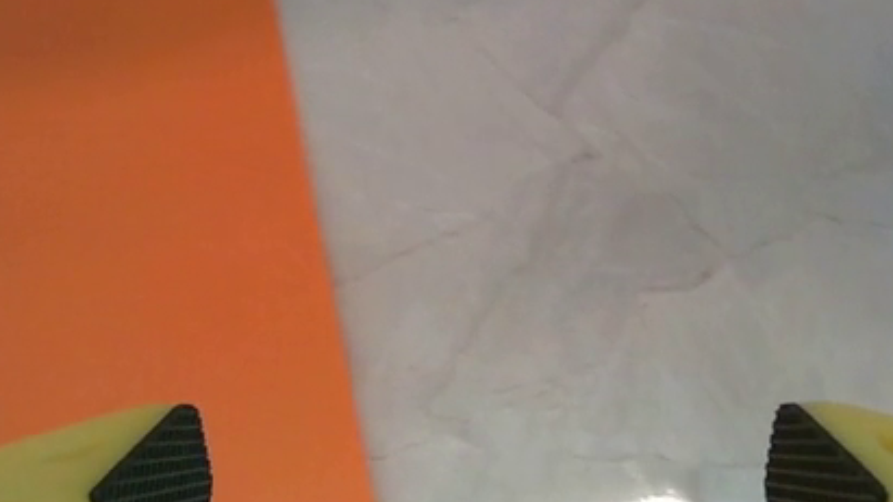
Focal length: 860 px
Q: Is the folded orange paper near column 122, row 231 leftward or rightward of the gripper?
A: left
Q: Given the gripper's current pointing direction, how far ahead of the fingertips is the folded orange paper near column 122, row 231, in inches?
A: 4.8
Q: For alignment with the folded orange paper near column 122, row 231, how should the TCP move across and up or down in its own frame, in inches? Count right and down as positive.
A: -3.7, 2.0
